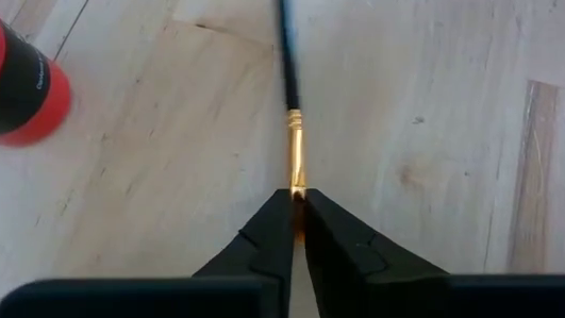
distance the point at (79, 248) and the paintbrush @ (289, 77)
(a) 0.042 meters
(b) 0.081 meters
b
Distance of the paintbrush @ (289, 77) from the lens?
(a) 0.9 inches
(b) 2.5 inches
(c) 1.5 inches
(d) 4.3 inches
d
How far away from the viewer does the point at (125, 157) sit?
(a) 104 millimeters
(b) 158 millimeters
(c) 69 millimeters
a
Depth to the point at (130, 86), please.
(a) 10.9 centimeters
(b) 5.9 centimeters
a
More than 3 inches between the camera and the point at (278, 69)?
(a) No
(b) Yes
b
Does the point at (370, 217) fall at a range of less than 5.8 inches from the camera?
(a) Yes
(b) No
a
